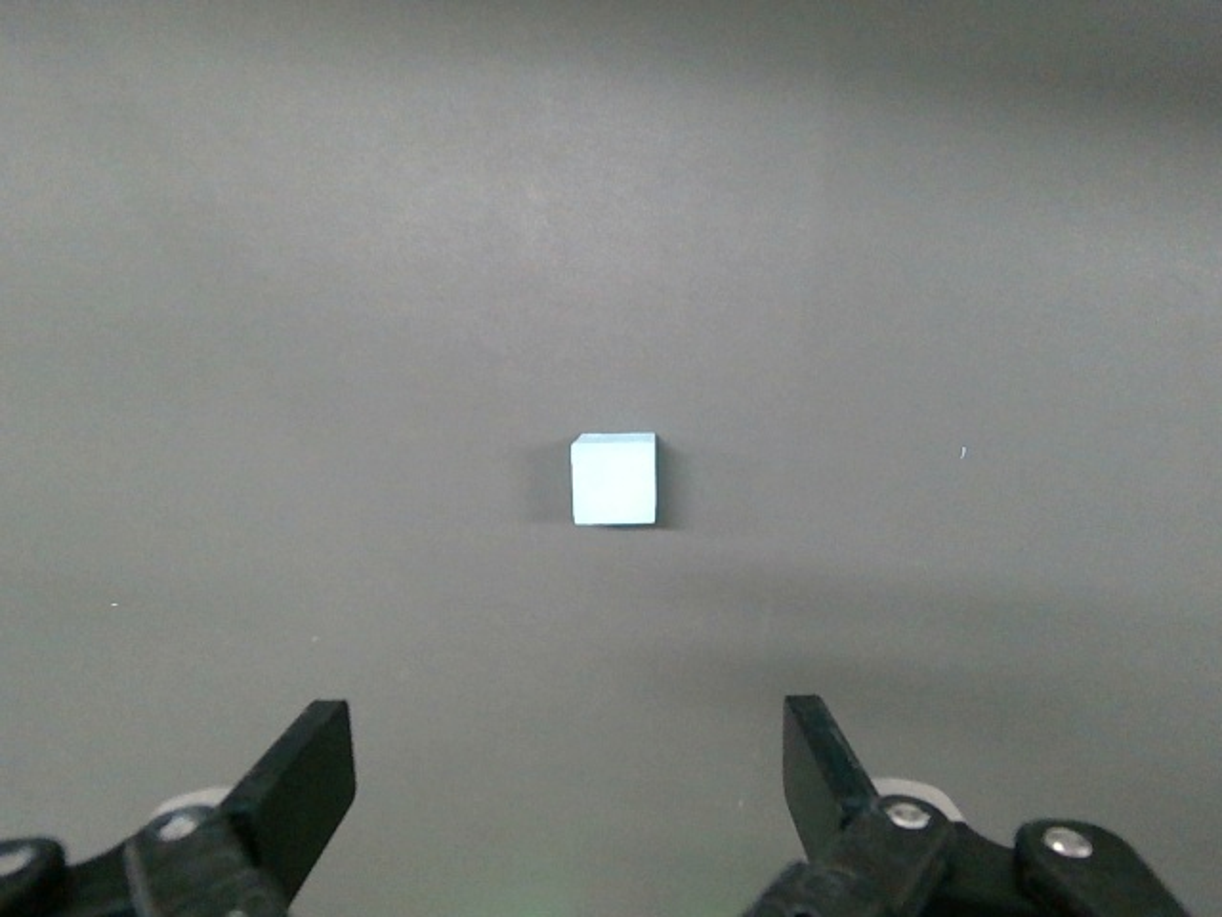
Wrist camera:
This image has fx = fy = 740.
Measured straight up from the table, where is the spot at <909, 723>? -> Measured up from the table, the spot at <909, 723> is at 0.0 centimeters.
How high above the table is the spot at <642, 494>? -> Relative to the table, the height of the spot at <642, 494> is 5.4 centimeters.
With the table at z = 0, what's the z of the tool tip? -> The fingertips are 43.0 centimeters off the table.
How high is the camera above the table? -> The camera is 58.3 centimeters above the table.
